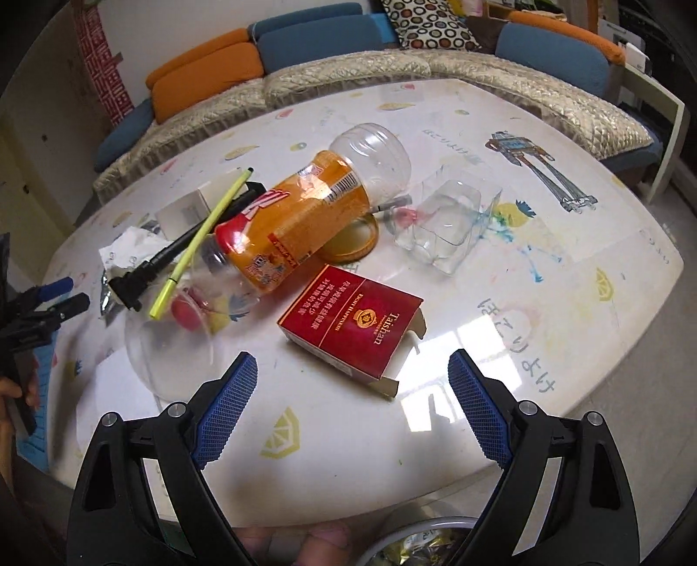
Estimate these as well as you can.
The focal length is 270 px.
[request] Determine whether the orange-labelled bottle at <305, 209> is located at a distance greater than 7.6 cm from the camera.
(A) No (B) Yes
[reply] B
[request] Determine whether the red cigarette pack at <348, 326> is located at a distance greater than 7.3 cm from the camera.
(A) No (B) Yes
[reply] B
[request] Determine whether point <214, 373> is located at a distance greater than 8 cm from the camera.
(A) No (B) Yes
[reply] B
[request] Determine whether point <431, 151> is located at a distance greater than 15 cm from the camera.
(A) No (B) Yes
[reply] B
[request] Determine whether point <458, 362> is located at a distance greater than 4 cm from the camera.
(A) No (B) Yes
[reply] B
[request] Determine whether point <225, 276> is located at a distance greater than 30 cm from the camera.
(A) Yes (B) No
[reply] B
